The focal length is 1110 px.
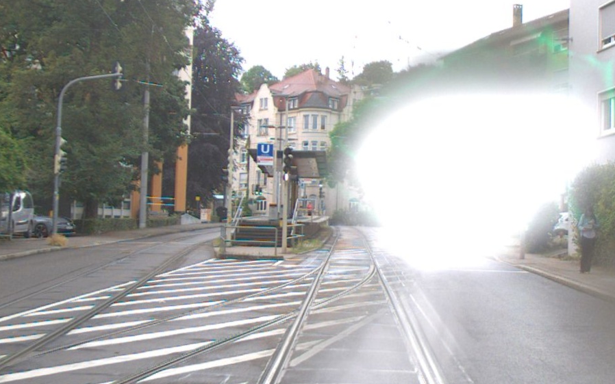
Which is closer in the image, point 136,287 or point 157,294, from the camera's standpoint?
point 157,294

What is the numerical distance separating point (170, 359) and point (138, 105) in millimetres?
43541

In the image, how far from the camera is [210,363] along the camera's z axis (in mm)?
10925

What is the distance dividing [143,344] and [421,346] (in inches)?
123

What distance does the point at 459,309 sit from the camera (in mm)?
17756

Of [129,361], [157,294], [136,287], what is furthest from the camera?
[136,287]

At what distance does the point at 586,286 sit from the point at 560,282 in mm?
2278

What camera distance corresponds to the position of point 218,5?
55.6 m

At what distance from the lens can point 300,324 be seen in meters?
15.2

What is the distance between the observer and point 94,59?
5184 centimetres

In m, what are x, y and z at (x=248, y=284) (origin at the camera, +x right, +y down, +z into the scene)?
(-1.18, 1.77, 22.28)

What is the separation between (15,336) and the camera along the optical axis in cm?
1324

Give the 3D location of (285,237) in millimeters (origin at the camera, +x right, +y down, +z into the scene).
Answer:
(-737, 1473, 37436)

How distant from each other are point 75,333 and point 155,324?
1.59m

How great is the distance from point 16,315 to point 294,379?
21.0 feet

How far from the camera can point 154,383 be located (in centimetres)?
957

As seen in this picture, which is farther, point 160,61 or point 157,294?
point 160,61

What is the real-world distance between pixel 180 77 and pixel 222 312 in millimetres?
51416

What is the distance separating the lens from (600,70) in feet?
119

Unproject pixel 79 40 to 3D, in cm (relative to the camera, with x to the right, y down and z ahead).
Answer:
(-1095, -698, 5391)

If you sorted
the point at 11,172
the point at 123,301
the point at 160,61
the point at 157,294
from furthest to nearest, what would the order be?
the point at 160,61, the point at 11,172, the point at 157,294, the point at 123,301

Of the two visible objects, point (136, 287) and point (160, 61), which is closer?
point (136, 287)

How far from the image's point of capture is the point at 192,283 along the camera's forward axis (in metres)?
22.1
